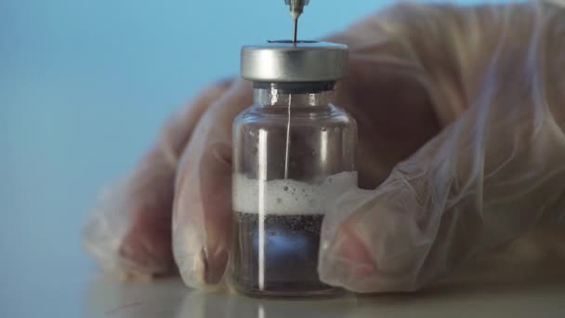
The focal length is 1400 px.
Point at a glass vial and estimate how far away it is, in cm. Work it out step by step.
Position in the image: (288, 173)
Endpoints: (271, 296), (308, 43)
Apparent size = sqrt((308 - 271)**2 + (296 - 43)**2) = 256 px
Actual size ~ 4.8 cm
Distance from the camera = focal length * actual size / apparent size = 1400 * 4.8 / 256 = 26.2 cm
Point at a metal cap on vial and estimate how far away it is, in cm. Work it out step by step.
Position in the image: (295, 61)
Endpoints: (242, 62), (347, 60)
Apparent size = sqrt((347 - 242)**2 + (62 - 60)**2) = 105 px
Actual size ~ 1.9 cm
Distance from the camera = focal length * actual size / apparent size = 1400 * 1.9 / 105 = 25.3 cm
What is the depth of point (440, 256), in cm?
26.7
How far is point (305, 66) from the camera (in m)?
0.258
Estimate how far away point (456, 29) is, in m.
0.331
